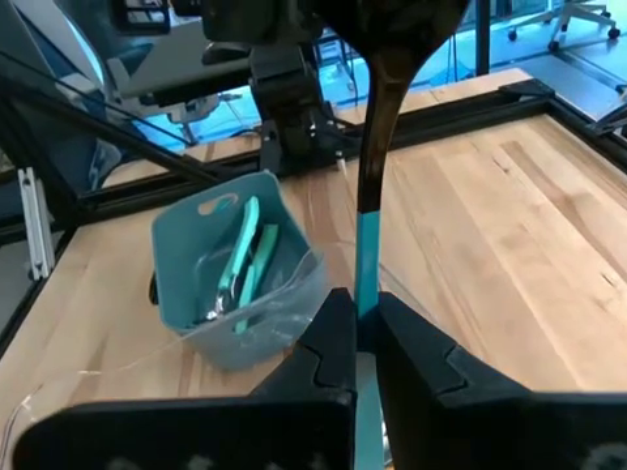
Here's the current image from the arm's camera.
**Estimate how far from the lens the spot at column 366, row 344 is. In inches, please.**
3.6

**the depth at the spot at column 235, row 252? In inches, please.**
18.3

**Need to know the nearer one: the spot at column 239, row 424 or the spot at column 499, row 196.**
spot at column 239, row 424

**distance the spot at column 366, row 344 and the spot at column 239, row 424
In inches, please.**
2.4

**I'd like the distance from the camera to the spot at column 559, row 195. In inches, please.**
18.2

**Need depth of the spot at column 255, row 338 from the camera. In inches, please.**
14.1

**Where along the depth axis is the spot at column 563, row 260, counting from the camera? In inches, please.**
15.4

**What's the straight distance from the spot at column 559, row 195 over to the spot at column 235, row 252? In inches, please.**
14.5

